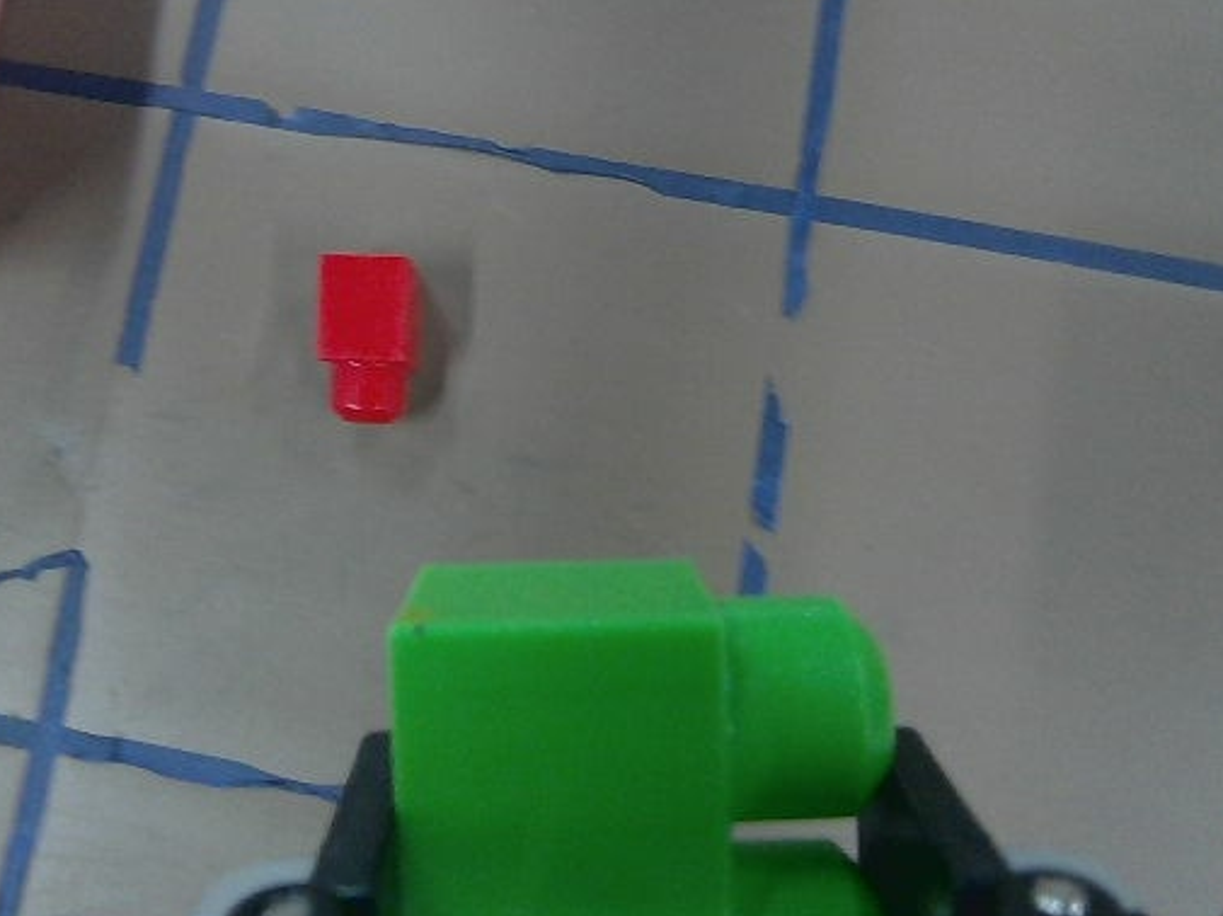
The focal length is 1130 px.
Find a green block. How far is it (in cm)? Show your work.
Position in the image: (594, 713)
Edge pixels: (395, 762), (887, 762)
Span in pixels = 887 - 395 = 492 px
Actual span ~ 6.2 cm
Distance from the camera = focal length * actual span / span in pixels = 1130 * 6.2 / 492 = 14.2 cm
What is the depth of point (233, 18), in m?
0.44
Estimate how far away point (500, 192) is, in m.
0.43
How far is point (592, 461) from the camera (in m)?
0.41
